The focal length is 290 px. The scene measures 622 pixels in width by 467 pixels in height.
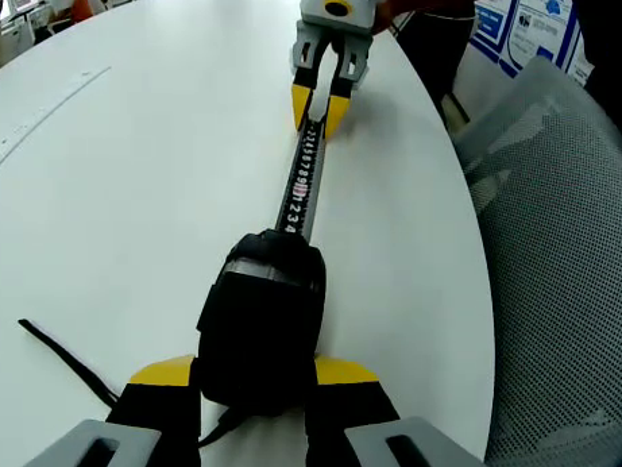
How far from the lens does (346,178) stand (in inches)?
10.69

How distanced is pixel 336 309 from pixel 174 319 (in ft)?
0.361

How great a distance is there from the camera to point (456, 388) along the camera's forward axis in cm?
17.5

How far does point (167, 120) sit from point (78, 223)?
0.518 ft

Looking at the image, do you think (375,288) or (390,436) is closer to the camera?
(390,436)

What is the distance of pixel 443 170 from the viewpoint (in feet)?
1.037

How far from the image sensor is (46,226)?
0.173m

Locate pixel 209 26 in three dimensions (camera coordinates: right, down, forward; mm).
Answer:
(-223, -495, 519)

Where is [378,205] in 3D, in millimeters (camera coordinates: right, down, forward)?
(63, -25, 259)

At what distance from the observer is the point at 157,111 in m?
0.287

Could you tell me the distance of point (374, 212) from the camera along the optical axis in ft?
0.831

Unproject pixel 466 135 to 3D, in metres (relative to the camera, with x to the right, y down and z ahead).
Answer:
(0.234, -0.137, 0.360)

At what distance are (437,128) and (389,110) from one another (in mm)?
80

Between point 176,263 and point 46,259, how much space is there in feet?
0.395

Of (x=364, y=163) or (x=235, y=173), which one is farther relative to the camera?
(x=364, y=163)

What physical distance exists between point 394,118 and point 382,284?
0.256 meters

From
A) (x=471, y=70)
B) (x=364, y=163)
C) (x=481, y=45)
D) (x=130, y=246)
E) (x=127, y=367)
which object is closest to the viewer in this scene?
(x=127, y=367)

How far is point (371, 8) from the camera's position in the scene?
8.53 inches

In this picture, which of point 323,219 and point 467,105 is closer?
point 323,219

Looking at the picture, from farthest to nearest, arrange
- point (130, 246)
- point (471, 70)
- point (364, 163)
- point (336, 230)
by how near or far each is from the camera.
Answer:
point (471, 70), point (364, 163), point (336, 230), point (130, 246)

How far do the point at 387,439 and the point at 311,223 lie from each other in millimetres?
183

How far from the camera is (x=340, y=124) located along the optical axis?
0.326 metres

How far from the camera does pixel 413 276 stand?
0.223 meters
